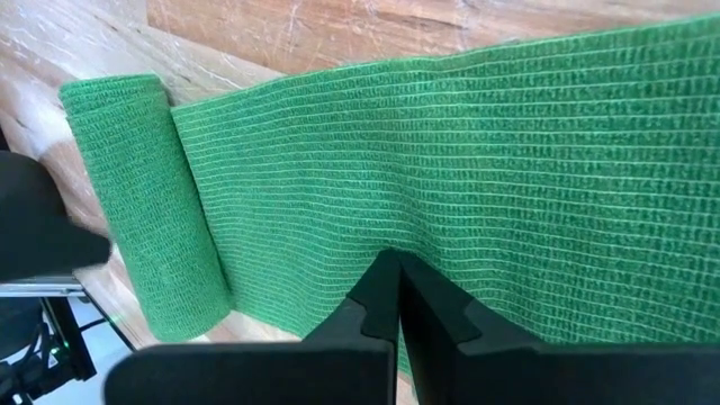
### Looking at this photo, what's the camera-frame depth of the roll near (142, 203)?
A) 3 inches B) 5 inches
B

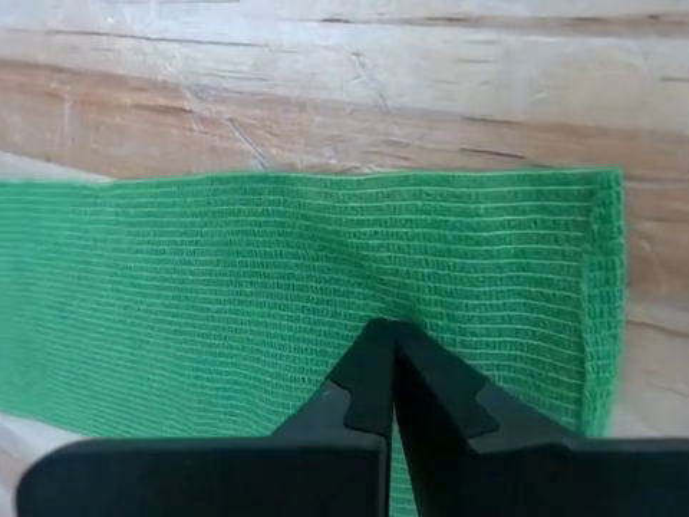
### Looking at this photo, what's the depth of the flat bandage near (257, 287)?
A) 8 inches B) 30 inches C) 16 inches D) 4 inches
D

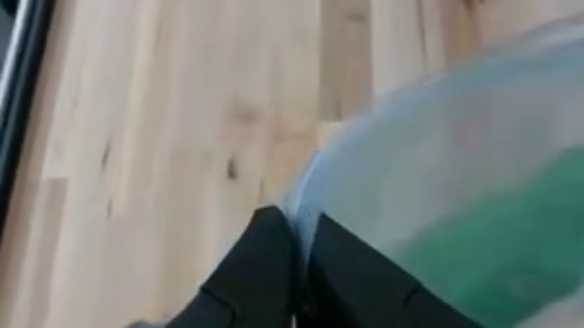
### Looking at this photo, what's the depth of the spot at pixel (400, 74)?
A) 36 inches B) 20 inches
B

